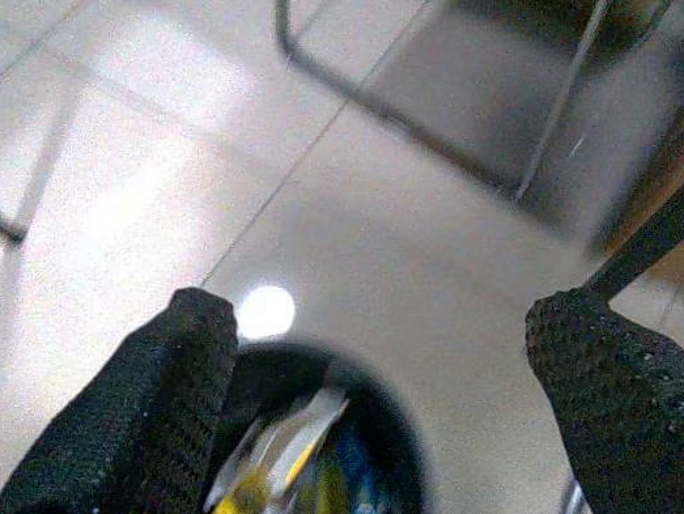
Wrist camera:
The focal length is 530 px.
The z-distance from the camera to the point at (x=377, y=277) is 73.7 cm.
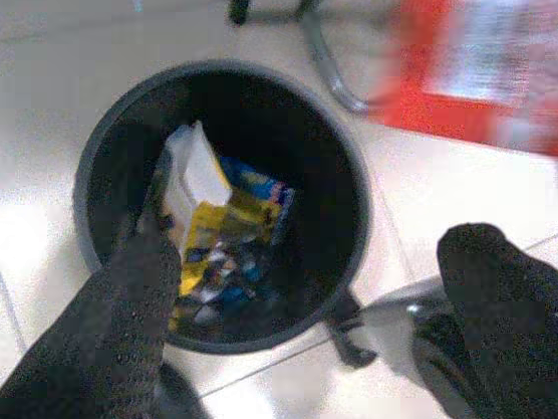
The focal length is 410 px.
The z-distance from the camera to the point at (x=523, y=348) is 6.9 cm.
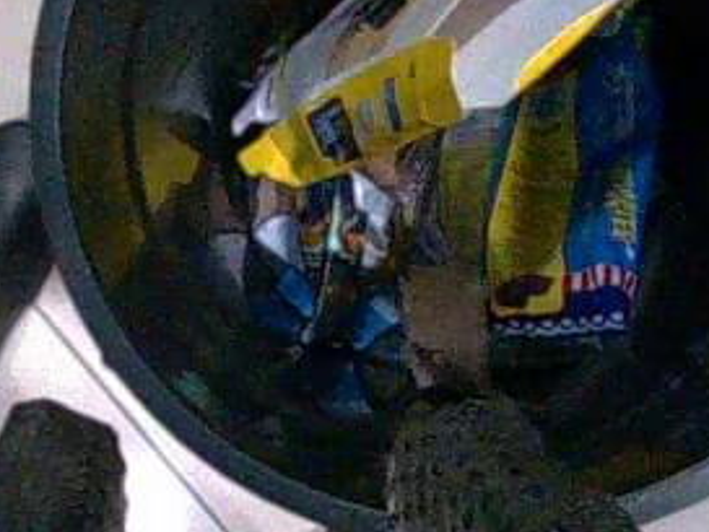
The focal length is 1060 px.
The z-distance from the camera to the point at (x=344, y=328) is 53.0 cm.
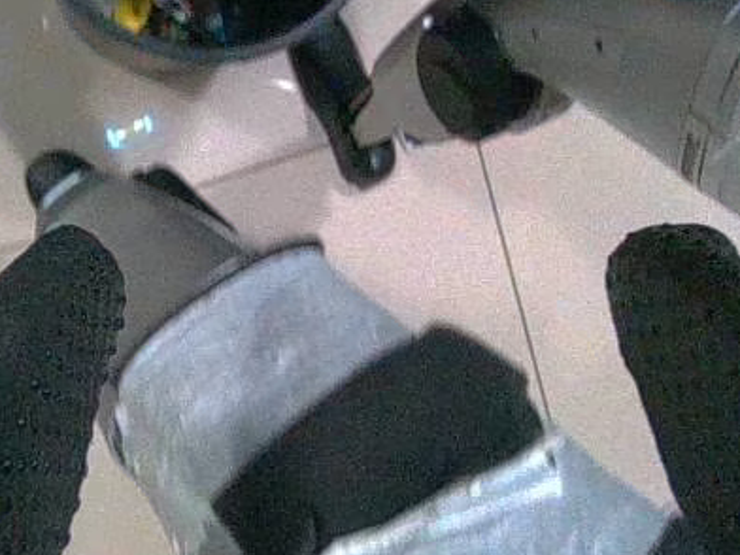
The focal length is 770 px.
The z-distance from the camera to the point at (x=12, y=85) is 62.5 cm.
